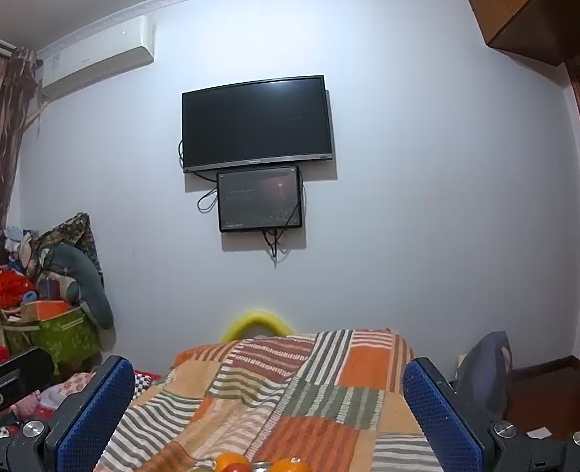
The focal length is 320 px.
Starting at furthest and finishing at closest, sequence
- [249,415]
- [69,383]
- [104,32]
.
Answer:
[104,32], [69,383], [249,415]

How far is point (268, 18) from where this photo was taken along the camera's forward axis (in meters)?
1.51

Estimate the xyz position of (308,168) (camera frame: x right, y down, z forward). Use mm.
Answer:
(91, -324, 1523)

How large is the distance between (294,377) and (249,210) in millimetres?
912

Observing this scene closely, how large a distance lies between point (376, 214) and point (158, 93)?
1337mm

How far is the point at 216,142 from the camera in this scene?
58.14 inches

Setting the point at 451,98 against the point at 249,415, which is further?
the point at 451,98

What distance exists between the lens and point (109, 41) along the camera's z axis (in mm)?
1448

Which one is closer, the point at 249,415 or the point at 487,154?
the point at 249,415

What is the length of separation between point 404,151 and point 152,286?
1475 millimetres

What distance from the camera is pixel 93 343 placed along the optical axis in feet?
4.89

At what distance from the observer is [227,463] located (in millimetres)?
377

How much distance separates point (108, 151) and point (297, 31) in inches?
49.27

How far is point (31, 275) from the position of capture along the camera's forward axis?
1.37 meters

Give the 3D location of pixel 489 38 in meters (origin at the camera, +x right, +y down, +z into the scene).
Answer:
(1.196, -1.209, 1.366)

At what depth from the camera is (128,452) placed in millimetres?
422

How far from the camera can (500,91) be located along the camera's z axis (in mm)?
1434

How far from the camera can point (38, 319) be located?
45.38 inches

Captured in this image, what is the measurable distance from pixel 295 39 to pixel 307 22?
148 mm

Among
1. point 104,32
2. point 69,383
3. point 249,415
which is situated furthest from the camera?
point 104,32

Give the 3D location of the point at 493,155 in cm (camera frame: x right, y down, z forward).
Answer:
(109.8, -46.1, 145.2)

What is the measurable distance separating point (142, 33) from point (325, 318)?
6.155ft
